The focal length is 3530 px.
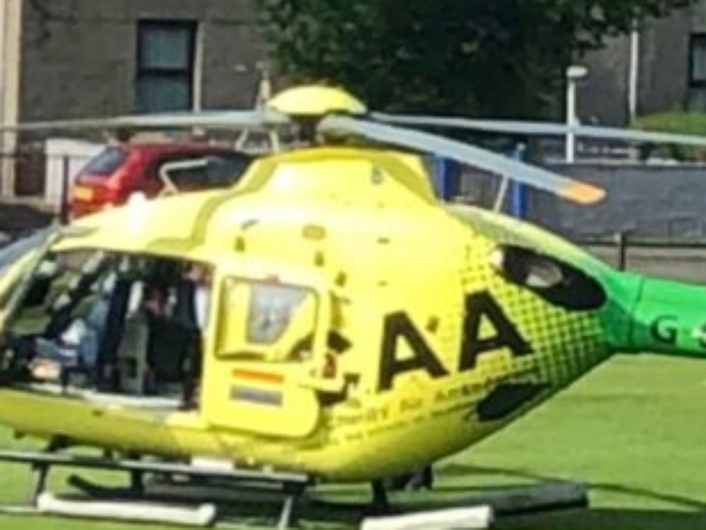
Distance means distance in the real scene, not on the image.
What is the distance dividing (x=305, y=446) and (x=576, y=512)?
213cm

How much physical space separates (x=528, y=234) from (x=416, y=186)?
29.2 inches

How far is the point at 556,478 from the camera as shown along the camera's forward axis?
24204 millimetres

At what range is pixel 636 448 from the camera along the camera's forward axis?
26.2m

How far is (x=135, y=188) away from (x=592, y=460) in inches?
792

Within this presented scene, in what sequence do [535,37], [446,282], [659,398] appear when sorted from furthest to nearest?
[535,37], [659,398], [446,282]

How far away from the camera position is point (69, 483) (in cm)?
2255

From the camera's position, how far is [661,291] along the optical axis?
21110mm

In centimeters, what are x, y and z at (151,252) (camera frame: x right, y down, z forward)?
(-121, -8, 2138)

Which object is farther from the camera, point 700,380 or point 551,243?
point 700,380

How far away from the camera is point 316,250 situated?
21.0 m

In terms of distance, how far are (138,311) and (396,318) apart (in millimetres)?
1638

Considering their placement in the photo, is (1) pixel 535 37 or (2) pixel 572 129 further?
(1) pixel 535 37

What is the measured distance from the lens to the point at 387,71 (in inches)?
1824

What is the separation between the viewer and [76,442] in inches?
855

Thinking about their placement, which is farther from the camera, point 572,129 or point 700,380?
point 700,380

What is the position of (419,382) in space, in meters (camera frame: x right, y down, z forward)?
(0.39, 0.70, 20.91)

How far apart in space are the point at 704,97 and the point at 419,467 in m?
39.5

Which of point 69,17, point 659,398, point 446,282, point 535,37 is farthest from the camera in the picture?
point 69,17

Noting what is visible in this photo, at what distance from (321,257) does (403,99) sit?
25567 mm

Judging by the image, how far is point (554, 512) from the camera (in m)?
22.1

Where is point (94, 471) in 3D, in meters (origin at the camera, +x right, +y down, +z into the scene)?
(-1.63, 1.31, 22.34)

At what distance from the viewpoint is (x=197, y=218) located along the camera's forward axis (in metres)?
21.4
